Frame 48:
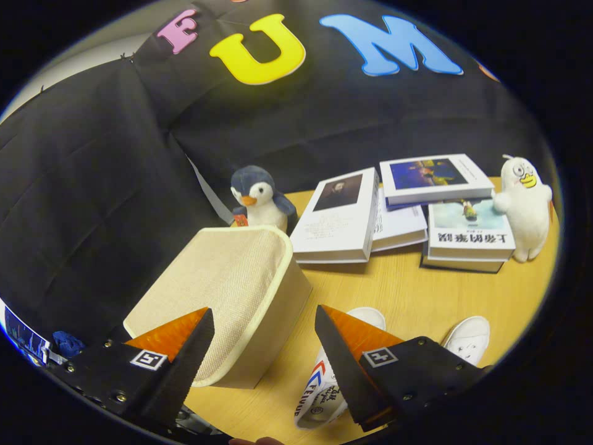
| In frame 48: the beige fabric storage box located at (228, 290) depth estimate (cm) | 21.6 |
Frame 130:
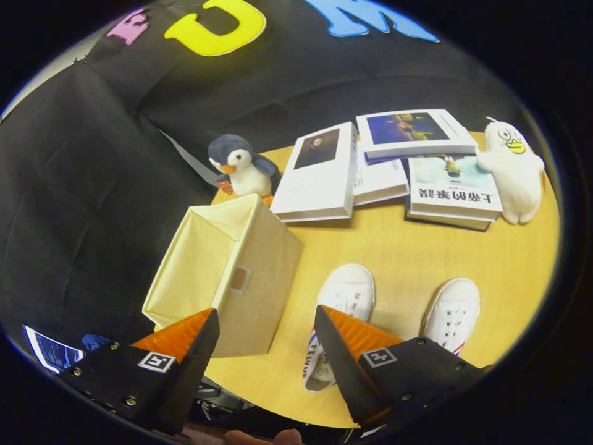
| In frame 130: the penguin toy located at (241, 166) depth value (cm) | 41.6 |
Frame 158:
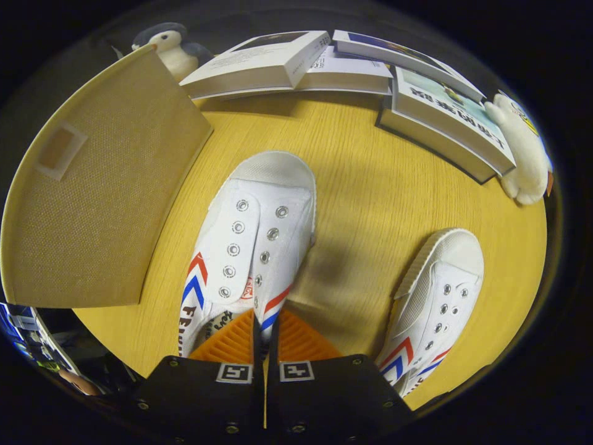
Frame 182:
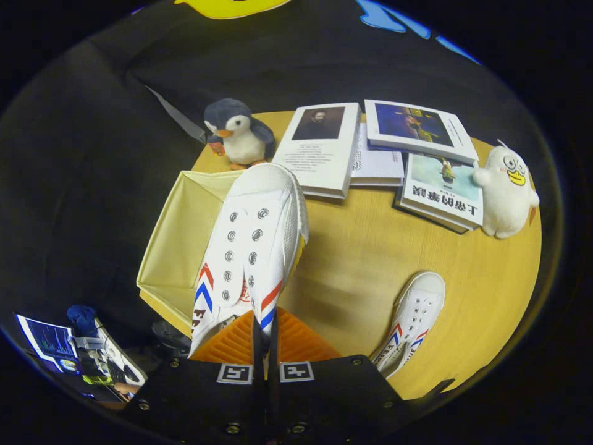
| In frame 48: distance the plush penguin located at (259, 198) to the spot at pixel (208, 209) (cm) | 68.1 |
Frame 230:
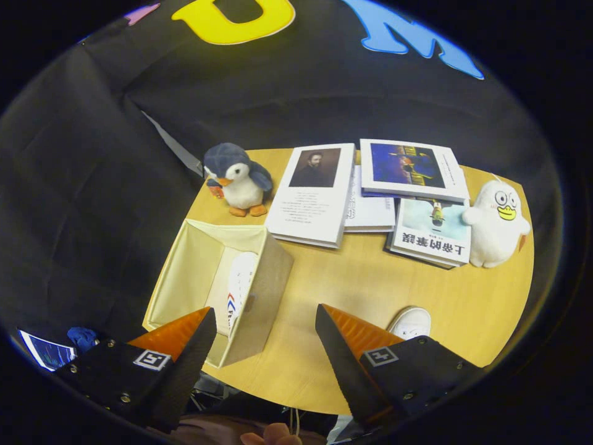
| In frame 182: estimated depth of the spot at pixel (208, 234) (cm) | 43.4 |
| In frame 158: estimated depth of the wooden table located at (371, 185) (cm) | 18.4 |
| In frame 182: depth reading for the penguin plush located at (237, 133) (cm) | 37.5 |
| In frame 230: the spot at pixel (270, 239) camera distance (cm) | 30.8 |
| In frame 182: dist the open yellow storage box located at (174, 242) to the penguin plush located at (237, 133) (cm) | 28.5 |
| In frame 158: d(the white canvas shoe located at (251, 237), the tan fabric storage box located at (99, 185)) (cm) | 12.6 |
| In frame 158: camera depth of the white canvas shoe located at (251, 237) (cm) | 13.9 |
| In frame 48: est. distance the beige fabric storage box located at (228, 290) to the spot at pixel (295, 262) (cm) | 10.9 |
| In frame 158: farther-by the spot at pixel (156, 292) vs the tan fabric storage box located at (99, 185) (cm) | 7.2 |
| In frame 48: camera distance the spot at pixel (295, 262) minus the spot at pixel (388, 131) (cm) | -18.9 |
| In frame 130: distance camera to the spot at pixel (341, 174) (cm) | 33.7 |
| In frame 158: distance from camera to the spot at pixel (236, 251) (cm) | 13.8 |
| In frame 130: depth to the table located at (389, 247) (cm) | 31.6 |
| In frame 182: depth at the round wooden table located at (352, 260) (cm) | 35.7 |
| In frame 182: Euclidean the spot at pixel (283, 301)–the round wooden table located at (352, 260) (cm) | 15.6 |
